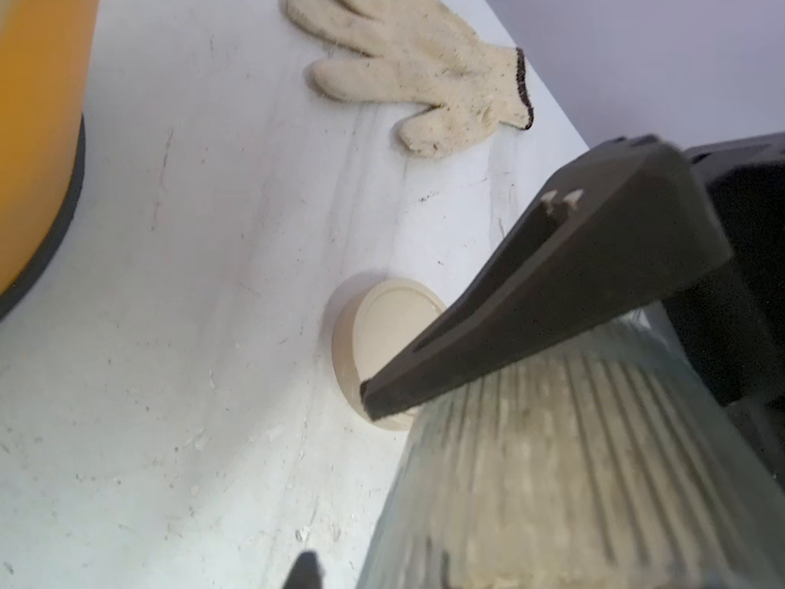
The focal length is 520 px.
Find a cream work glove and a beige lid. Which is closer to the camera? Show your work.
Cream work glove: at (432, 63), depth ≈ 39.5 cm
Beige lid: at (391, 314), depth ≈ 29.8 cm
Compare the depths: 29.8 < 39.5
Closer to the camera: beige lid
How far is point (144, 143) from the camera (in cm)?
25.7
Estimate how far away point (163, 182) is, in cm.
25.8
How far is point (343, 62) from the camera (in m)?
0.342
